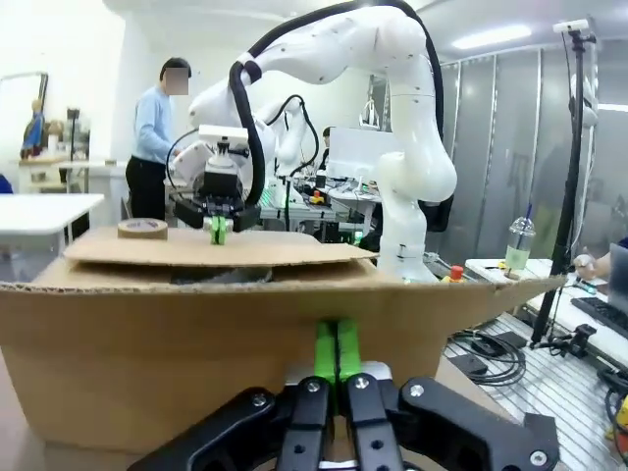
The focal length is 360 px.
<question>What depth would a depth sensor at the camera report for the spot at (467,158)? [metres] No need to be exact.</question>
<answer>3.58 m</answer>
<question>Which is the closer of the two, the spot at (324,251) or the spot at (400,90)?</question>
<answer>the spot at (324,251)</answer>
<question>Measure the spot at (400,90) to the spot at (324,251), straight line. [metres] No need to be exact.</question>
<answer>0.49 m</answer>
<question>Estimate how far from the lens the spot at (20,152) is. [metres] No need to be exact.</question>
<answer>3.64 m</answer>
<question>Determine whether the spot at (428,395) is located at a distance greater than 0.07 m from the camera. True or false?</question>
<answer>true</answer>
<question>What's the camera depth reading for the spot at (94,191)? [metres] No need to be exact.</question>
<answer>3.35 m</answer>
